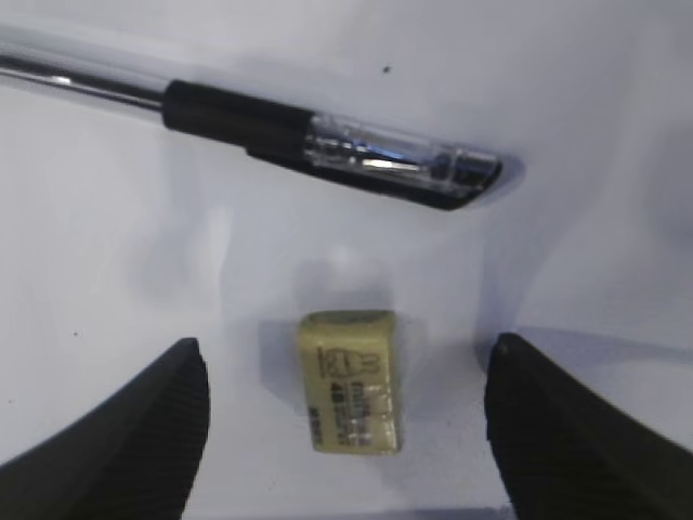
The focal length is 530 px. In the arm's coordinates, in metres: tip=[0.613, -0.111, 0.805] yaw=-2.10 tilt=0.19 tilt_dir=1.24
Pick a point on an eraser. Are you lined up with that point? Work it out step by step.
Eraser: at (352, 378)
Spot straight below the gripper: (343, 350)
Offset right in the picture ≈ 0.003 m
Offset up in the picture ≈ -0.004 m
Picture right, in the arm's axes = (cos(yaw), sin(yaw)) = (cos(-2.10), sin(-2.10)) = (-0.505, -0.863)
Picture up, in the arm's axes = (-sin(yaw), cos(yaw)) = (0.863, -0.505)
Move = offset right × picture right + offset up × picture up = 0.003 × (-0.505, -0.863) + (-0.004) × (0.863, -0.505) = (-0.005, -0.001) m
Target = tip + move = (0.613, -0.111) + (-0.005, -0.001) = (0.608, -0.112) m
Distance to move = √((-0.005)² + (-0.001)²) = 0.005 m
Lined up (within 0.02 m)? 0.005 < 0.02, so yes
